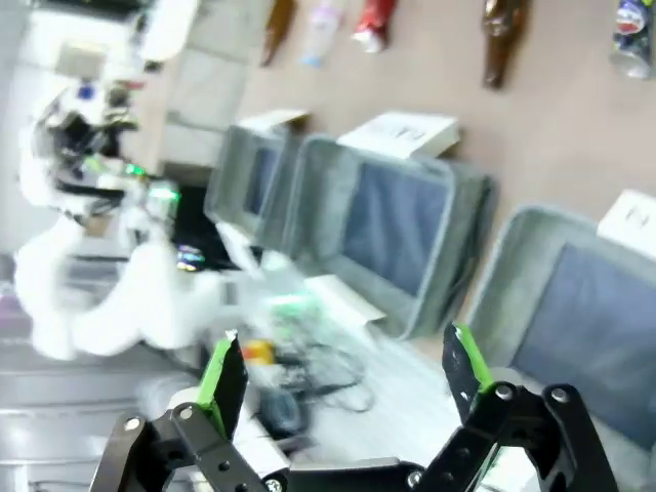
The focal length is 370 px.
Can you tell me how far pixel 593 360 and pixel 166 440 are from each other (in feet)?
1.152

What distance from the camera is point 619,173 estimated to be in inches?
10.21

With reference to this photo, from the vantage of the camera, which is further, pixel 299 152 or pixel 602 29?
pixel 299 152

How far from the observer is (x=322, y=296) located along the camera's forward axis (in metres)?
0.496

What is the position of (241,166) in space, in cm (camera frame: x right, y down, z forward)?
(-16.4, -18.8, 75.0)

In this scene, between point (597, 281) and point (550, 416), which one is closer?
point (550, 416)

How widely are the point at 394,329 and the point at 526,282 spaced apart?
6.30 inches

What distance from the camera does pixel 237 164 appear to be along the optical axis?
74.8 cm

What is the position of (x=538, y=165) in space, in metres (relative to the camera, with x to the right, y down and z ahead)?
(0.229, -0.096, 0.338)

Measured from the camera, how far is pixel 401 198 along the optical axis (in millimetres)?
492

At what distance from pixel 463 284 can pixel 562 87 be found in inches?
9.82

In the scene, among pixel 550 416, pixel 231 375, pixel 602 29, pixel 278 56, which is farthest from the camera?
pixel 278 56

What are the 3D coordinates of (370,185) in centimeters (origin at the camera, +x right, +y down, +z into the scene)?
(7.4, -10.5, 53.6)

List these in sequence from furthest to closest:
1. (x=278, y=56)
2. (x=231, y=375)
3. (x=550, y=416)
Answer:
(x=278, y=56), (x=231, y=375), (x=550, y=416)

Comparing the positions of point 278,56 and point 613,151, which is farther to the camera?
point 278,56

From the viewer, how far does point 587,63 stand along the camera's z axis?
27.1 centimetres

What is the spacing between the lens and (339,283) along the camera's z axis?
1.646 feet

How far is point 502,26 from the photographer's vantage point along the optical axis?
1.128 ft

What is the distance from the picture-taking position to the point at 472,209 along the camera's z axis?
0.372 m

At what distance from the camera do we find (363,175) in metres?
0.549

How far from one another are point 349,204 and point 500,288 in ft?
0.961

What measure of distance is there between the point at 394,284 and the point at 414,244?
2.56 inches

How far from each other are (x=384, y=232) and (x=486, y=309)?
210mm
